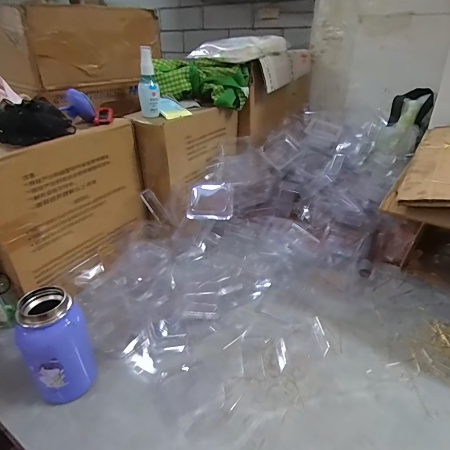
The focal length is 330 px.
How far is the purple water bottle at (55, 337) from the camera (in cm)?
40.6
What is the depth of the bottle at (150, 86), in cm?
61.4
